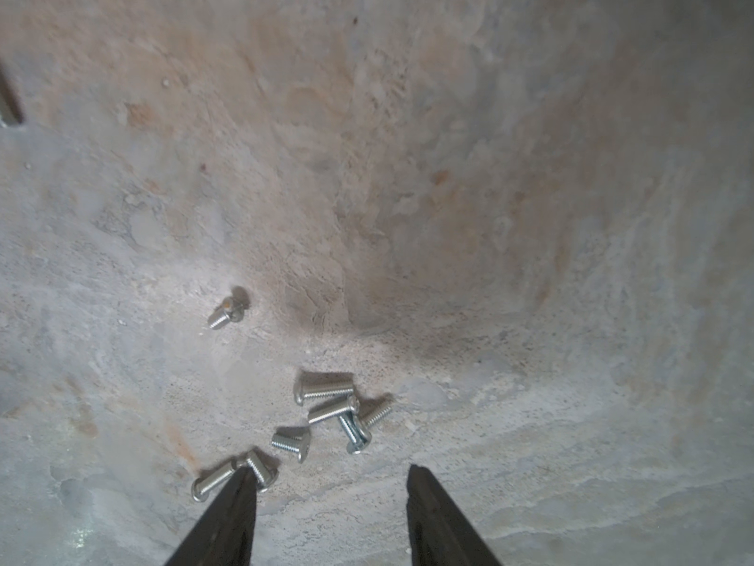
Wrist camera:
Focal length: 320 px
does the screw at (204, 484) fall within 10 cm of gripper tips
Return a boolean. -> True
